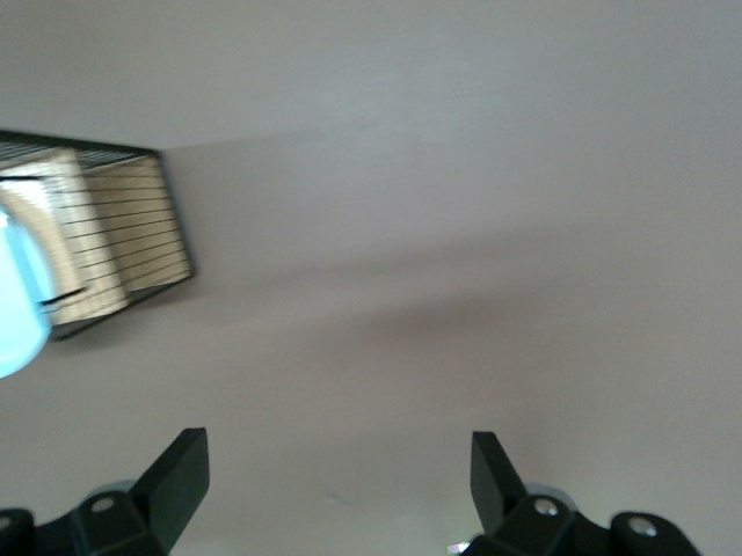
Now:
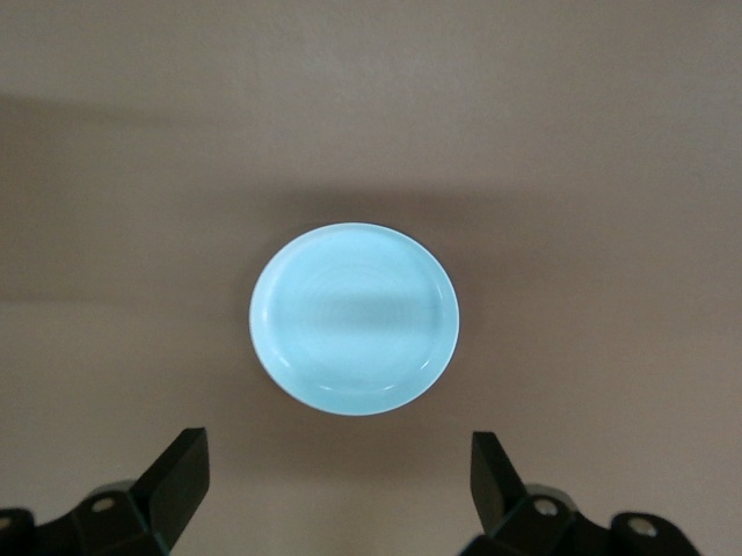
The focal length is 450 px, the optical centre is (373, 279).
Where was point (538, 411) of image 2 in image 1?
[667, 290]
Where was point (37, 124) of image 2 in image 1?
[269, 152]
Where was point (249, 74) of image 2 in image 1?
[406, 83]
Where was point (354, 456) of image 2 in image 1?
[525, 359]
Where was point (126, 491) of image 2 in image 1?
on the gripper
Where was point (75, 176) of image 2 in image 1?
[296, 182]
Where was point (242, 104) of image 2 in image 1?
[404, 105]
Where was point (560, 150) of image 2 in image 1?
[637, 80]
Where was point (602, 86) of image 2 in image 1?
[659, 26]
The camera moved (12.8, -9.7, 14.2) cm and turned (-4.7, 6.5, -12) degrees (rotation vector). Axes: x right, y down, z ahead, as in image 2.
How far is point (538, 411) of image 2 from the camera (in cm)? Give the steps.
Same point in image 1: (667, 290)
Lens distortion: small
With the camera's turn undone = (667, 290) rotated by (4.7, -6.5, 12) degrees = (594, 306)
Parallax in y = 306 - 411 = -105 px
Pixels from centre = 306 - 279 = 27 px
Depth = (focal length * move down - pixels from centre * move ahead) / parallax = (450 * (-9.7) - 27 * 14.2) / (-105) = (-4365 - 383.4) / (-105) = -4748.4 / (-105) = 45.2 cm
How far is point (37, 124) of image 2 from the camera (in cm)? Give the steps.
Same point in image 1: (269, 152)
Lens distortion: small
With the camera's turn undone = (269, 152) rotated by (4.7, -6.5, 12) degrees = (245, 81)
Parallax in x = 245 - 37 = 208 px
Pixels from centre = 245 - 373 = -128 px
Depth = (focal length * move right - pixels from centre * move ahead) / parallax = (450 * 12.8 - (-128) * 14.2) / 208 = (5760 - (-1817.6)) / 208 = 7577.6 / 208 = 36.4 cm
